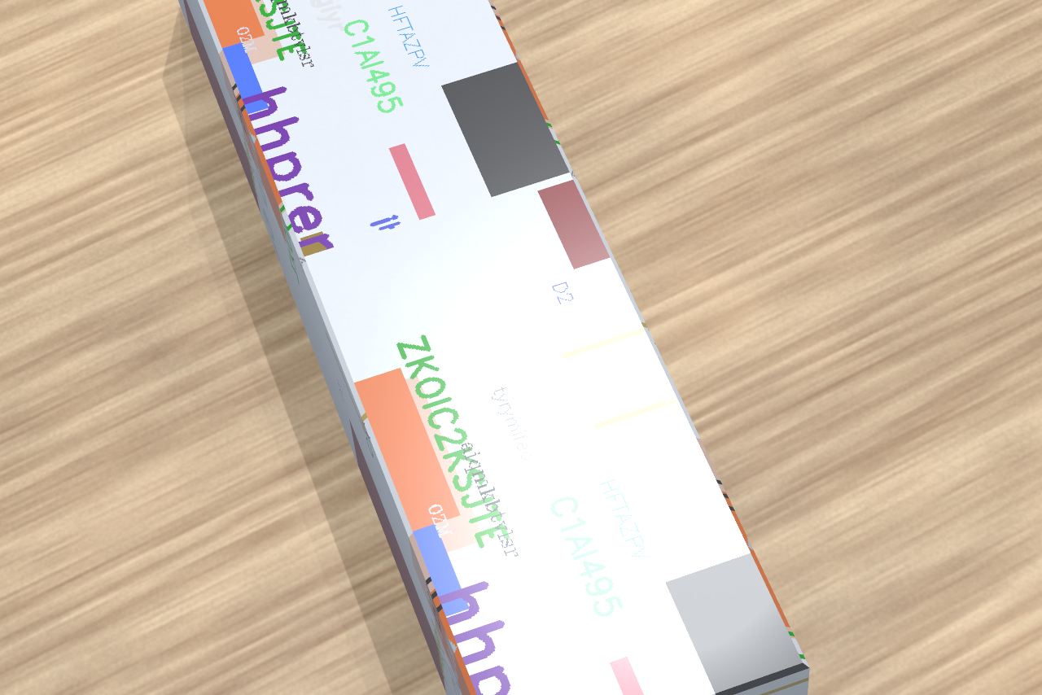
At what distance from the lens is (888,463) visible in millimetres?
463

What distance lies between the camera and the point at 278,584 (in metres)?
0.456

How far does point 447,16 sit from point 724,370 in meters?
0.079

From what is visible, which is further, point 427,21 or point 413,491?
point 427,21

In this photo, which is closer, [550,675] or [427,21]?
[550,675]

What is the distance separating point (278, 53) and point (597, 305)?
0.078 metres

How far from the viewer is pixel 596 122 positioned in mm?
508

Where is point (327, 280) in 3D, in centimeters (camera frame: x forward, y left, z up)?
(44.7, 3.2, 1.1)

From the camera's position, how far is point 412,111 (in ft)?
1.528

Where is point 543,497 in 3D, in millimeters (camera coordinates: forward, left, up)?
(421, -3, -23)

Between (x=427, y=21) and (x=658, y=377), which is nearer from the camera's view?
(x=658, y=377)

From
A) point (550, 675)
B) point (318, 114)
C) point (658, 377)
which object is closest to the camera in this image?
point (550, 675)

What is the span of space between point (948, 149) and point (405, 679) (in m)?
0.144

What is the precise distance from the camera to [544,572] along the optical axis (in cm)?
41.4

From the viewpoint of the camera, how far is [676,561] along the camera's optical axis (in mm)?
414

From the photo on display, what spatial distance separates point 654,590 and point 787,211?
0.350ft

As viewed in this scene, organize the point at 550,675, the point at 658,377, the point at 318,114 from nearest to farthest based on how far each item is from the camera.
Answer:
the point at 550,675, the point at 658,377, the point at 318,114

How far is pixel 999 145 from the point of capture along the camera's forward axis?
1.641 feet

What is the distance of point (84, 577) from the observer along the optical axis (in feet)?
1.505

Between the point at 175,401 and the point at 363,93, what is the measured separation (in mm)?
63

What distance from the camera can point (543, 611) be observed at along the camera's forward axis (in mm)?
410

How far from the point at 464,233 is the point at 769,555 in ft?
0.242

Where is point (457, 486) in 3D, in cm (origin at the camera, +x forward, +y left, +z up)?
(42.3, 1.0, -2.2)
